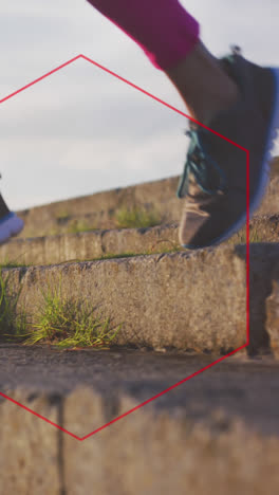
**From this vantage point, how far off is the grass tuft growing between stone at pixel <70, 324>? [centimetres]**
107.5 centimeters

